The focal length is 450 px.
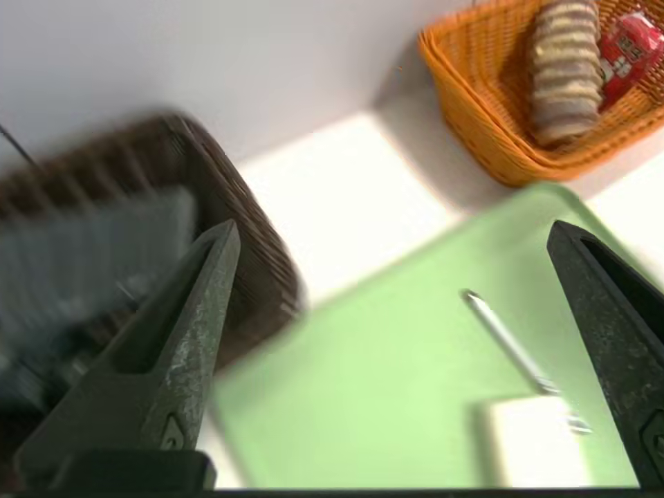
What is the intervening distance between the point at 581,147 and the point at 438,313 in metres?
0.233

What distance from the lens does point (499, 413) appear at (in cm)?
32.4

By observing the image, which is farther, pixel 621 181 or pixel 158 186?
pixel 621 181

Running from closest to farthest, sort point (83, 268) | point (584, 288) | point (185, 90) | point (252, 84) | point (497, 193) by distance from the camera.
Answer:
1. point (584, 288)
2. point (83, 268)
3. point (185, 90)
4. point (252, 84)
5. point (497, 193)

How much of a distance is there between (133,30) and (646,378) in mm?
310

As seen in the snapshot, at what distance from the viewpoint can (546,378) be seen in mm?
357

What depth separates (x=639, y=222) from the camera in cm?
42.3

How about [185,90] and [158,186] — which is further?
[158,186]

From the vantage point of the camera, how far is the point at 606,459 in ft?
1.087

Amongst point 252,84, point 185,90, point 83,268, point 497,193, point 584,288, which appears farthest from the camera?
point 497,193

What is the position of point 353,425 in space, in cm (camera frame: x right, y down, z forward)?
(1.6, 13.4, 33.8)

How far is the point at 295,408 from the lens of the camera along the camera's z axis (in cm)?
34.3

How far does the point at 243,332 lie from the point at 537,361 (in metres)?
0.245

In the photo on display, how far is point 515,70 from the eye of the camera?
49.3 cm

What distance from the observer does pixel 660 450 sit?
2.99 inches

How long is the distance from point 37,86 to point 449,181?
0.345 m

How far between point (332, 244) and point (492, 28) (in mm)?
283

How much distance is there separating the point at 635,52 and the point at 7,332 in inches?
22.99

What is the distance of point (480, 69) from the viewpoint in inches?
18.60

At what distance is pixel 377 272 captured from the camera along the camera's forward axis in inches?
15.62

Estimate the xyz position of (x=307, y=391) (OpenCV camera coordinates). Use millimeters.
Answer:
(-19, 110, 348)

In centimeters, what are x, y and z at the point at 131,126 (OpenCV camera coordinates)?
(-14.6, -8.9, 33.0)

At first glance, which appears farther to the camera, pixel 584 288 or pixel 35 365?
pixel 35 365
